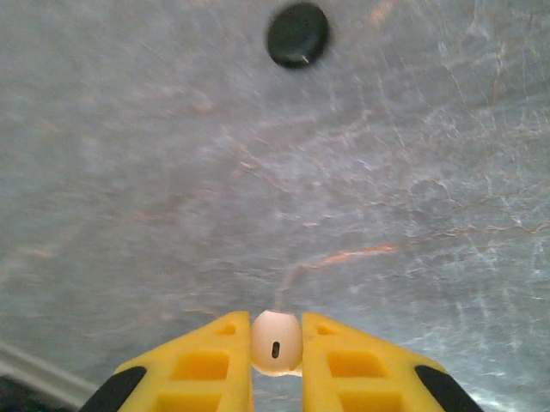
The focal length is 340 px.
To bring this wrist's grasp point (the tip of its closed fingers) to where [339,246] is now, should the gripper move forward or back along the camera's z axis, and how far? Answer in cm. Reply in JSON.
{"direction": "forward", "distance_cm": 15.4}

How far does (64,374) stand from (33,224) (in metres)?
0.18

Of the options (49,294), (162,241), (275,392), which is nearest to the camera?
(275,392)

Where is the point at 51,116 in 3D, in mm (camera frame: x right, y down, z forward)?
(-263, -101, 386)

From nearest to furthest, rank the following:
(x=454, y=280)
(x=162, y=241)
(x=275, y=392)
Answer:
(x=454, y=280)
(x=275, y=392)
(x=162, y=241)

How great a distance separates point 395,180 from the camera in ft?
0.76

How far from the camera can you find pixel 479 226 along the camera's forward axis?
211mm

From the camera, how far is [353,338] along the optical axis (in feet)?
0.24

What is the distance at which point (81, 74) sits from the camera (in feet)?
1.20

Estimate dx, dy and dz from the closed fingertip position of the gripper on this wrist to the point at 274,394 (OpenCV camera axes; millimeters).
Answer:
(-3, 117, 172)

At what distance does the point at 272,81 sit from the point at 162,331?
246mm

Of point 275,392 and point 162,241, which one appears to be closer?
point 275,392

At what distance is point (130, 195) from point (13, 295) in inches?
9.03

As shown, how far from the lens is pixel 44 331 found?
384mm

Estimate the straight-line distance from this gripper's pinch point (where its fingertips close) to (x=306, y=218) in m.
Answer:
0.17

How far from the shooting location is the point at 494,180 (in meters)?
0.21

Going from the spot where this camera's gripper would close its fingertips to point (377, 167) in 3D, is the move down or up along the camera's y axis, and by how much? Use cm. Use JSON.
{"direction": "up", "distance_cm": 6.0}

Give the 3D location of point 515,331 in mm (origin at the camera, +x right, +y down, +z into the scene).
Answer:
(144, 78, 202)

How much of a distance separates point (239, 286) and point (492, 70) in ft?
0.78

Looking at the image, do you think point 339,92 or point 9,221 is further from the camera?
point 9,221

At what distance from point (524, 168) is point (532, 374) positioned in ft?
0.41

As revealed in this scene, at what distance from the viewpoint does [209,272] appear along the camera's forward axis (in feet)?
0.96

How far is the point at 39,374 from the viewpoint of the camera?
1.257ft

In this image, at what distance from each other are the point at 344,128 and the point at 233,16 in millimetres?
143

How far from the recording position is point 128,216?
1.093 feet

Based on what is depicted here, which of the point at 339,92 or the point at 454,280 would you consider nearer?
the point at 454,280

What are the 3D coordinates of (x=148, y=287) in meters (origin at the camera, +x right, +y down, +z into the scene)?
(-0.125, 0.081, 0.321)
